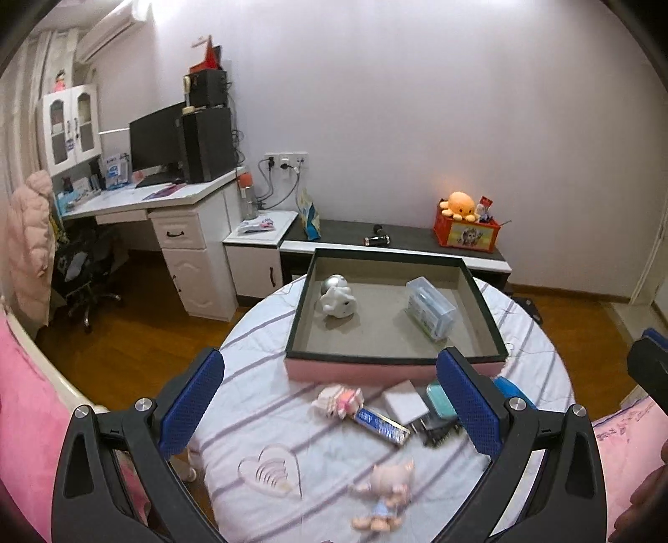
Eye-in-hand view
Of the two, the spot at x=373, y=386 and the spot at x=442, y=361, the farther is the spot at x=373, y=386.
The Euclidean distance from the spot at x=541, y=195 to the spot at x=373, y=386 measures 166 cm.
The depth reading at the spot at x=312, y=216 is 122 cm.
